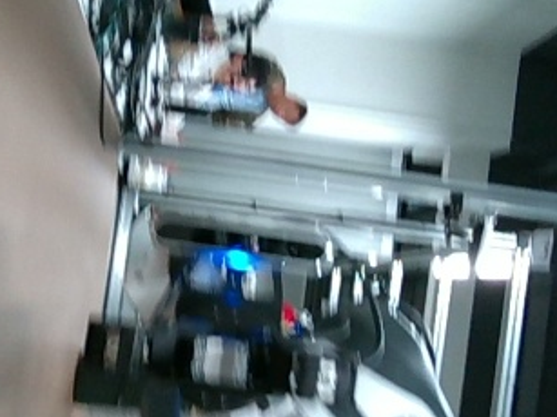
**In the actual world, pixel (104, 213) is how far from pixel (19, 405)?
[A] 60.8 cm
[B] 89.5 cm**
[A]

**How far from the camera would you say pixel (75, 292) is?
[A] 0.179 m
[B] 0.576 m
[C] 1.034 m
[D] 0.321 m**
[C]

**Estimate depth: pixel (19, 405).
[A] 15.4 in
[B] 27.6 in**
[B]

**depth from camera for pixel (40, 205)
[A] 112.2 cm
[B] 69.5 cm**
[B]

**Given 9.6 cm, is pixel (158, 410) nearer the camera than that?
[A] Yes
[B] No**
[B]

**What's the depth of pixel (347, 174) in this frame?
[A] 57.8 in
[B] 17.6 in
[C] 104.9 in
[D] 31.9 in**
[A]

